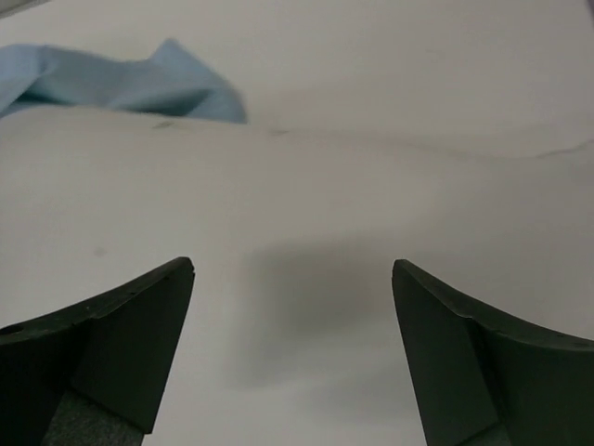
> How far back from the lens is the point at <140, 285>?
10.9 cm
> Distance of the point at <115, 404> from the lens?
9.1 cm
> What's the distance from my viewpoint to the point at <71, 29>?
43.4 cm
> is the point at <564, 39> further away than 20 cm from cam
Yes
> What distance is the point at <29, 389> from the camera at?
6.3 cm
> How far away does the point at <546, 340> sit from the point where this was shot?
6.8 cm
